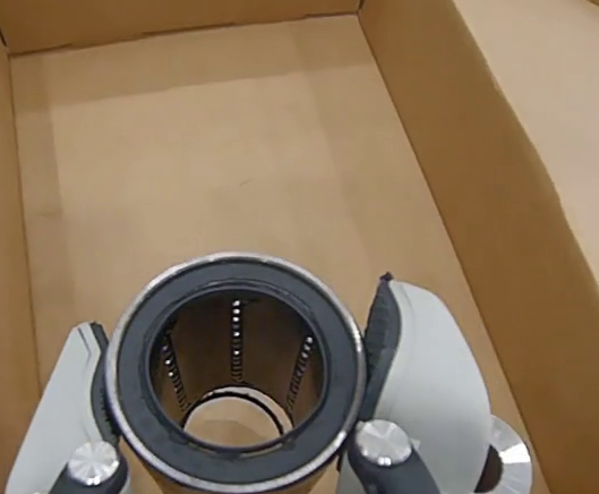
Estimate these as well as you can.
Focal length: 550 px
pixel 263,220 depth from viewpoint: 10.6 inches.
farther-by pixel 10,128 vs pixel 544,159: 1.7 inches.
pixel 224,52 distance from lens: 12.5 inches.
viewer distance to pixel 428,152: 11.4 inches.
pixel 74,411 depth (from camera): 3.8 inches.
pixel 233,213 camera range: 10.6 inches.
